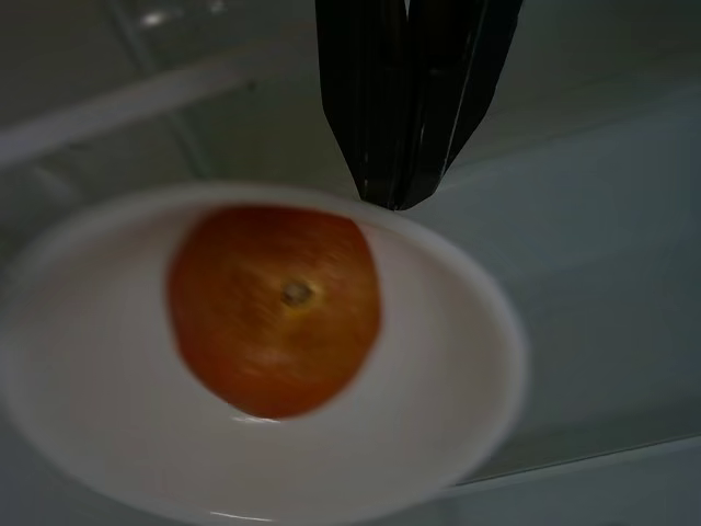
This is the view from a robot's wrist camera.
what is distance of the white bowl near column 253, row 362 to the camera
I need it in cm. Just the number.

12.4

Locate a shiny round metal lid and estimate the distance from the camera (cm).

Not visible.

